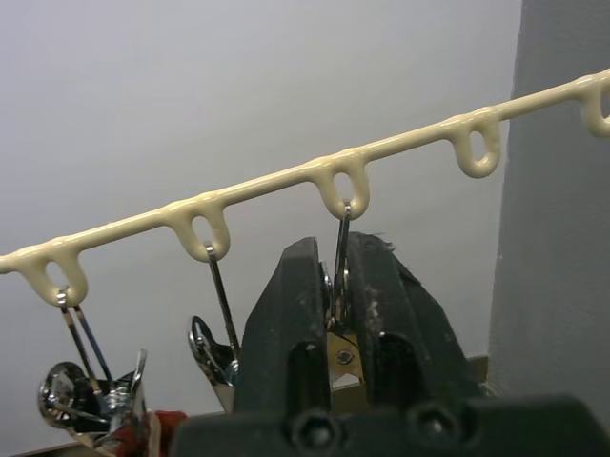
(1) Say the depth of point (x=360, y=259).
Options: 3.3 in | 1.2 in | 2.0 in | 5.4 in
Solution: 3.3 in
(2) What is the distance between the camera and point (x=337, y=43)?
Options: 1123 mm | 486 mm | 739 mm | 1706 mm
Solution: 739 mm
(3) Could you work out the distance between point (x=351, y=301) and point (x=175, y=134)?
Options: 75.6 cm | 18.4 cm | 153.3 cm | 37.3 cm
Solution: 75.6 cm
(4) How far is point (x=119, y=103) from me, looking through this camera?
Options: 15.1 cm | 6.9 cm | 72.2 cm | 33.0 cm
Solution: 72.2 cm
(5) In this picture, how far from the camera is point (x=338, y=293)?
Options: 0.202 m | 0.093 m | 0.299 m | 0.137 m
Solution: 0.093 m
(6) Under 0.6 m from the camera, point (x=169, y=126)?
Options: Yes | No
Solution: No
